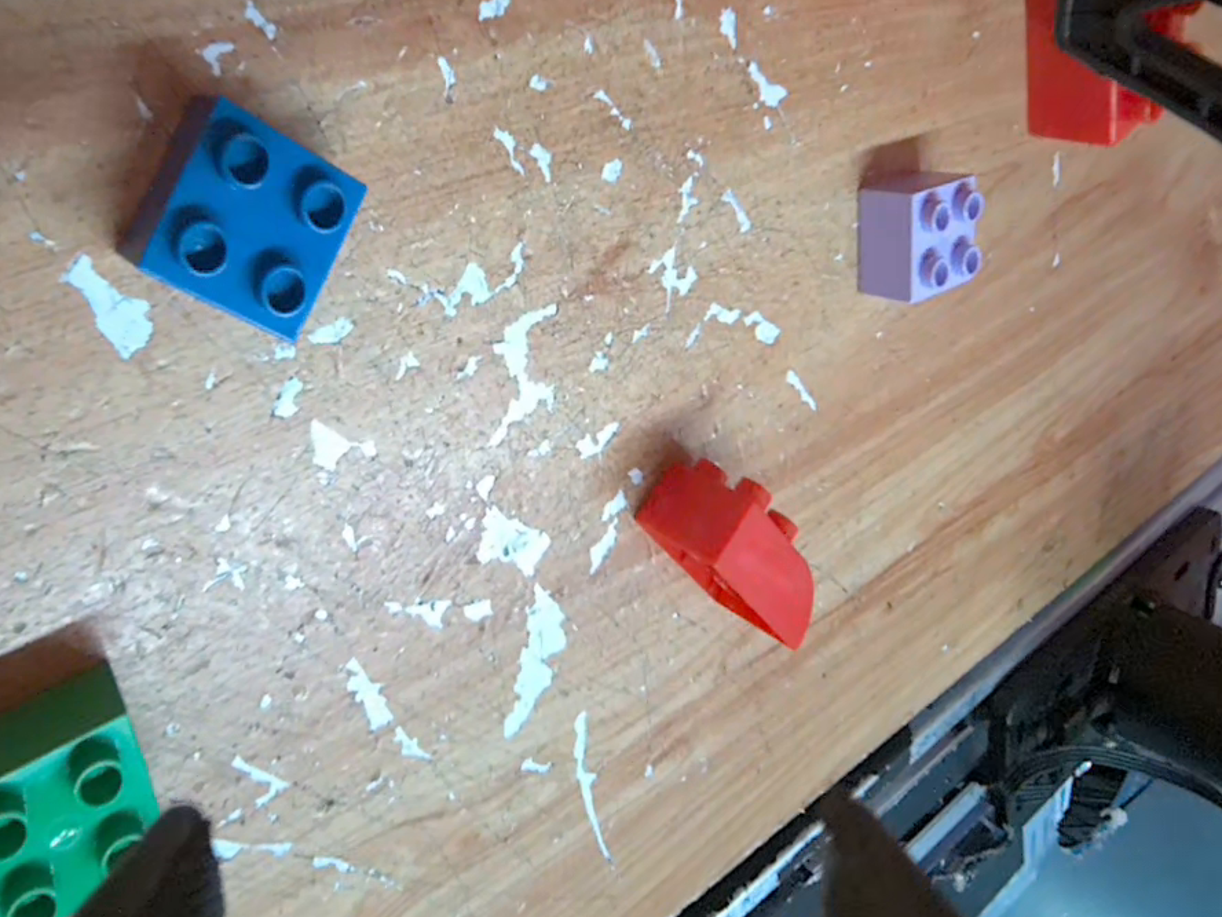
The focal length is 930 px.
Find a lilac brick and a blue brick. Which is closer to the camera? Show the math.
Lilac brick: pixel (917, 209), depth ≈ 27.4 cm
Blue brick: pixel (247, 216), depth ≈ 16.4 cm
Comparison: 16.4 < 27.4
Closer: blue brick
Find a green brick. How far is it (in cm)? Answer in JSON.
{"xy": [44, 778], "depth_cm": 16.2}
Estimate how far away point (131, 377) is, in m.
0.18
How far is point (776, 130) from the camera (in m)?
0.26
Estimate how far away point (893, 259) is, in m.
0.28
